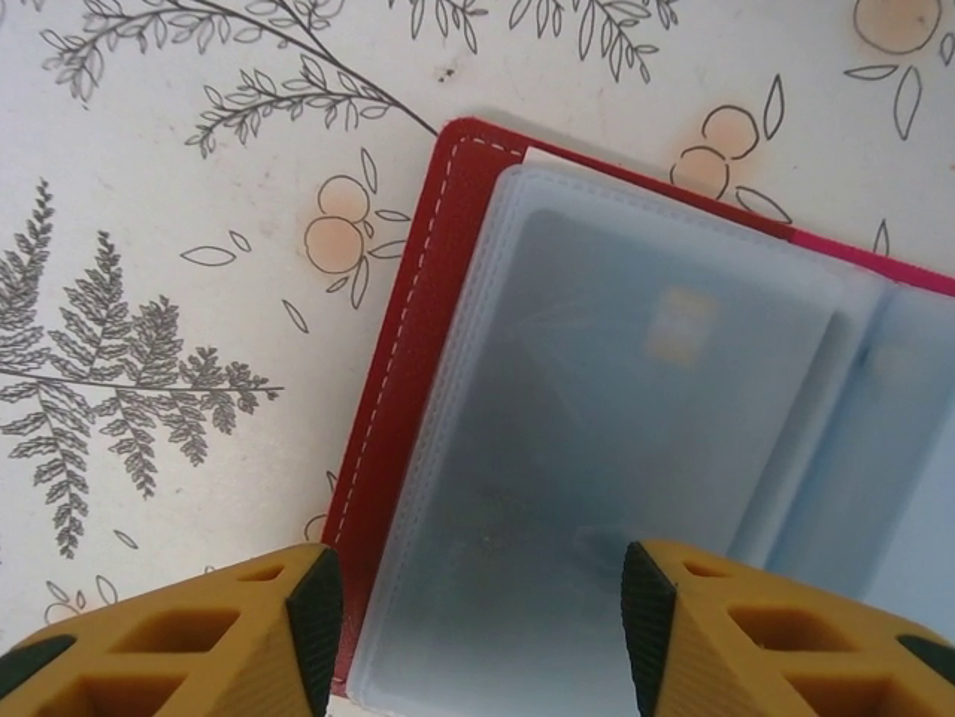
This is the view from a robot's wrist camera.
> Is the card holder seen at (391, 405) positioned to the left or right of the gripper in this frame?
left
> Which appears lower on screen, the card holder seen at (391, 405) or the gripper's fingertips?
the gripper's fingertips
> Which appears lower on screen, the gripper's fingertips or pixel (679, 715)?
pixel (679, 715)
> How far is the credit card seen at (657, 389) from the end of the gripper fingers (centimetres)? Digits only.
4.0
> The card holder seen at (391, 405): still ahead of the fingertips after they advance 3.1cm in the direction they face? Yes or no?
no
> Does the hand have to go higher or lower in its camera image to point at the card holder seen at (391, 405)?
up
